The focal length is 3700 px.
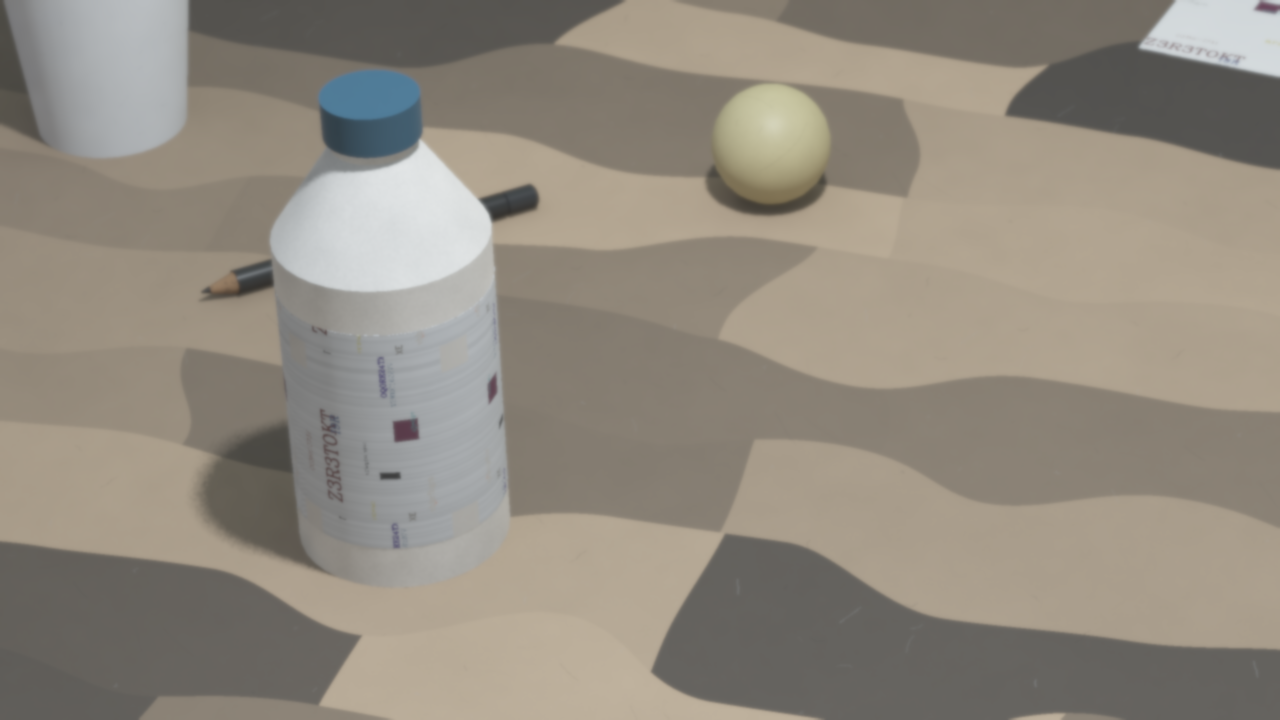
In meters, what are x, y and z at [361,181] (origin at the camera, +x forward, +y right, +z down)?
(1.087, -0.082, -0.052)

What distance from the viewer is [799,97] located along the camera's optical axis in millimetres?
1315

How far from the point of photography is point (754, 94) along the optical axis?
131.4 centimetres

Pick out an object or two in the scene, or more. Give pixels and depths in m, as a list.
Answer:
- ball [771,143]: 1.304 m

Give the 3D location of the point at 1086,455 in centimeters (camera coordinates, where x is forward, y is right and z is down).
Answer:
(119.4, 14.4, 3.1)

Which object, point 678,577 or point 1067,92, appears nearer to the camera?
point 678,577

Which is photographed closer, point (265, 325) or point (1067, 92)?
point (265, 325)

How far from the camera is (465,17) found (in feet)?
4.79

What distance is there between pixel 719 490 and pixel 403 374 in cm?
13.1

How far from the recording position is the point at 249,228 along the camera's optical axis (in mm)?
1330

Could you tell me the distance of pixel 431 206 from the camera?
1.09 metres

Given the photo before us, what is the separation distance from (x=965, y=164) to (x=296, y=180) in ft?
0.80

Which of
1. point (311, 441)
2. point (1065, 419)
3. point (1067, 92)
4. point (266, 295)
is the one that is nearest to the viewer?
point (311, 441)

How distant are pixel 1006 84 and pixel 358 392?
0.39 metres

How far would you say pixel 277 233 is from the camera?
43.67 inches

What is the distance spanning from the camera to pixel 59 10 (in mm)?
1335

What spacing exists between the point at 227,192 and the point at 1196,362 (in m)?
0.36

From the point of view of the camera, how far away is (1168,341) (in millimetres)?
1249
